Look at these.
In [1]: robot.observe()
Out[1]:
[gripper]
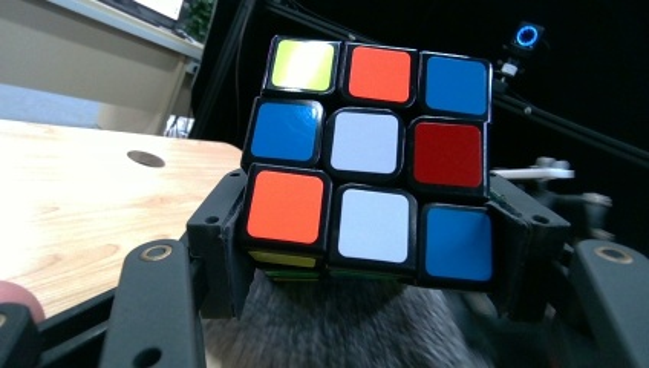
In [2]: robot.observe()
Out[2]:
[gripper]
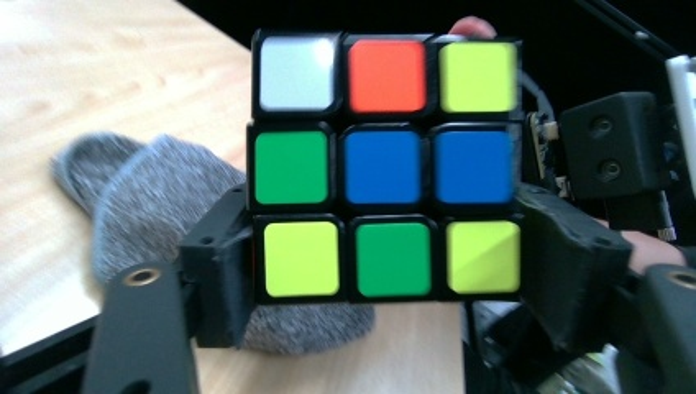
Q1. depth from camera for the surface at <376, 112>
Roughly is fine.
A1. 8 cm.

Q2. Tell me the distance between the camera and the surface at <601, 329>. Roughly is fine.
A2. 7 cm.

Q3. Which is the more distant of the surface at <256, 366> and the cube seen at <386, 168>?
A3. The surface at <256, 366>.

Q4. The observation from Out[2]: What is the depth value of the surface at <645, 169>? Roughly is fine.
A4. 15 cm.

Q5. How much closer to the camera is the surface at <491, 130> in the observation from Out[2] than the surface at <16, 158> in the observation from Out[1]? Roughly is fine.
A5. 25 cm.

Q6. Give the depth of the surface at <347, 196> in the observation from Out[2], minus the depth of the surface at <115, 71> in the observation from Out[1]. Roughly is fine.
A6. -145 cm.

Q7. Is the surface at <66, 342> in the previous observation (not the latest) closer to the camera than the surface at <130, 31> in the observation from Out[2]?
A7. Yes.

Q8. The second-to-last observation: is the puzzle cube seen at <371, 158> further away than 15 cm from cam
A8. No.

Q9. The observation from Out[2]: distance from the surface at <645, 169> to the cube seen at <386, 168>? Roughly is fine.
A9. 13 cm.

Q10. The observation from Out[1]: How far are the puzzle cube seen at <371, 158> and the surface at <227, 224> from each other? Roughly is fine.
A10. 4 cm.

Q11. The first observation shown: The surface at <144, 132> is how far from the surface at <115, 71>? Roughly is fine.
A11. 37 cm.

